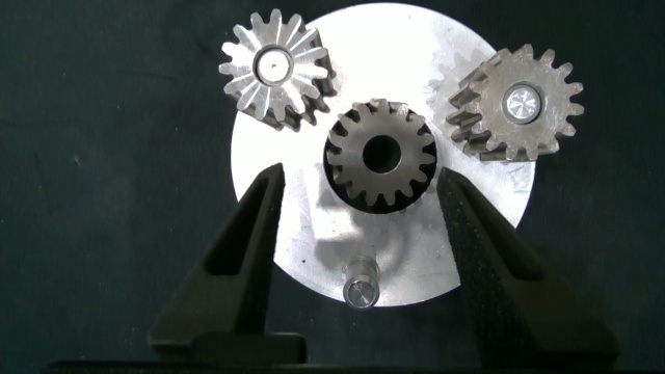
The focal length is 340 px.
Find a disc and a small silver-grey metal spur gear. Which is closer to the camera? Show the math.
Disc: pixel (405, 52), depth ≈ 14.9 cm
Small silver-grey metal spur gear: pixel (511, 99), depth ≈ 12.3 cm
Depths: 12.3 < 14.9
Closer to the camera: small silver-grey metal spur gear
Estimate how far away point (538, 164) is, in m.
0.16
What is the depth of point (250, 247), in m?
0.08
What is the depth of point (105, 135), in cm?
16.7
